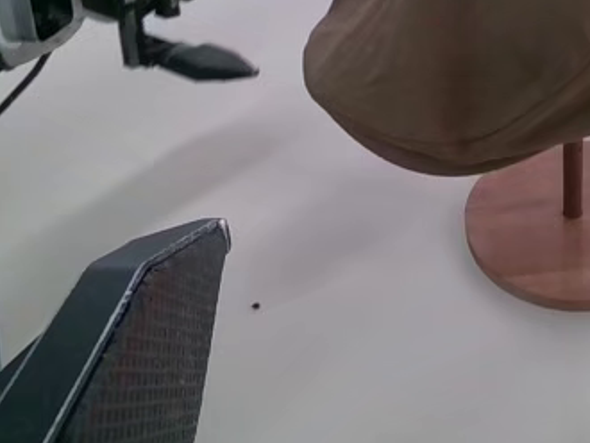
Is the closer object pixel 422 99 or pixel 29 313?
pixel 422 99

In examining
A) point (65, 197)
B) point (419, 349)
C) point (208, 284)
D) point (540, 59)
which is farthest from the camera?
point (65, 197)

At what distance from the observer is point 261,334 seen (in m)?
0.427

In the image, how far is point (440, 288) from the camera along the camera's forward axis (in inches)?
16.57

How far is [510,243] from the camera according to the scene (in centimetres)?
42.3

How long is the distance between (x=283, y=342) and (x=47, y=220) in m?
0.234

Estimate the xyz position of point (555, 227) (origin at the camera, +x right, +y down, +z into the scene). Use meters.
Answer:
(0.161, 0.004, 0.421)

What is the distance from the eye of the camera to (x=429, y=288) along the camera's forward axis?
423 millimetres

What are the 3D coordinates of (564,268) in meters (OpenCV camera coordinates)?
(0.158, 0.028, 0.401)

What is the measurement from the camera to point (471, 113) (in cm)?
28.5

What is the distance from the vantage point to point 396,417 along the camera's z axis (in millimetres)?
372

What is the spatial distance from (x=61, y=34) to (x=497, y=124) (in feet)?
0.767

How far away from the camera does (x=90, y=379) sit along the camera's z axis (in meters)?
0.066

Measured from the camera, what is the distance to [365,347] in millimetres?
405

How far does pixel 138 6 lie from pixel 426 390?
0.262 metres

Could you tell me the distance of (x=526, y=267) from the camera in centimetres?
40.8

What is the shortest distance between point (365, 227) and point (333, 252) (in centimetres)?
2.8

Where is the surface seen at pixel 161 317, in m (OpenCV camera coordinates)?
(-0.015, 0.011, 0.081)

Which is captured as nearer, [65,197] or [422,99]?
[422,99]

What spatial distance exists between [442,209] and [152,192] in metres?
0.220

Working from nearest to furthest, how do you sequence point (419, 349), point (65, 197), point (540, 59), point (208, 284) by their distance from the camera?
point (208, 284) < point (540, 59) < point (419, 349) < point (65, 197)

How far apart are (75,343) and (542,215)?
40.2 centimetres

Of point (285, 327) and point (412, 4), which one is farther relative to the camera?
point (285, 327)
